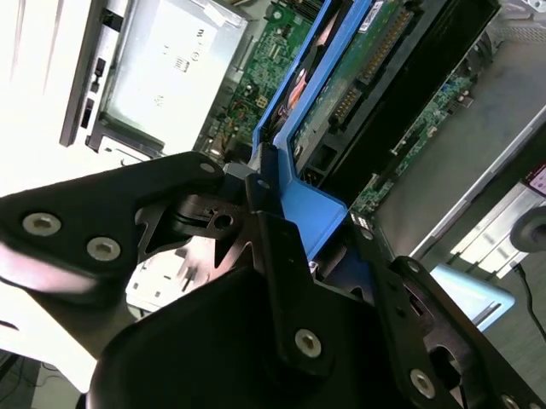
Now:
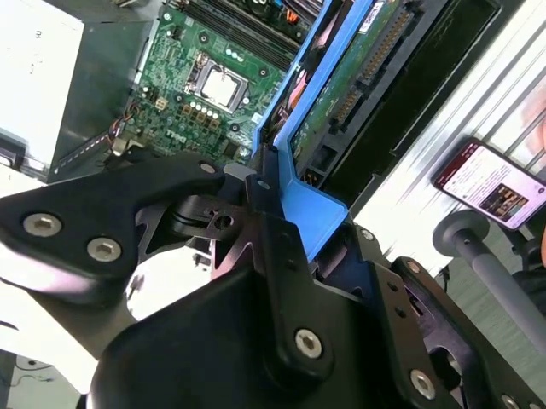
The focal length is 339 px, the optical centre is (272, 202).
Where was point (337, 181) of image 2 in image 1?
moved
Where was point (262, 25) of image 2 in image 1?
hidden
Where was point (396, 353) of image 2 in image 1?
on the gripper
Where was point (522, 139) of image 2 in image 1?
out of view
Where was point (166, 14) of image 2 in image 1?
[277, 13]
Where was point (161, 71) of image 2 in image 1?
[264, 69]
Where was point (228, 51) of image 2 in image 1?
hidden
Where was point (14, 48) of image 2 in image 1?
[173, 46]
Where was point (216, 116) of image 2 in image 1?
hidden
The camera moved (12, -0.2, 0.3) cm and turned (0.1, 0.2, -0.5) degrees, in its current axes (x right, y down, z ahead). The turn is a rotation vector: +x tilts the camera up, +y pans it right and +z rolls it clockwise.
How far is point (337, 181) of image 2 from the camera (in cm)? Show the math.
Match in image 1: it moved, so can't triangulate
Estimated depth ≈ 13.2 cm
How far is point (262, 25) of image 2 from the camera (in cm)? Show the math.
Match in image 1: hidden, so can't triangulate
Estimated depth ≈ 35.5 cm
